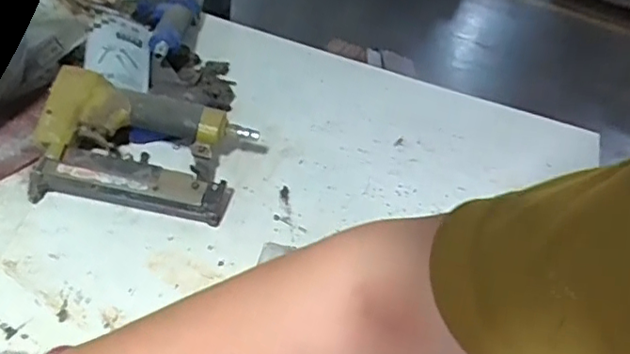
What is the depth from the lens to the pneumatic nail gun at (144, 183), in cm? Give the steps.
Edge pixels: (34, 130), (233, 192)
True size across the view ≈ 20.3 cm
Size in the image = √((233 - 34)² + (192 - 130)²) = 208 px
Focal length ≈ 570 px
Depth = focal length × true size / size in the image = 570 × 20.3 / 208 = 55.6 cm
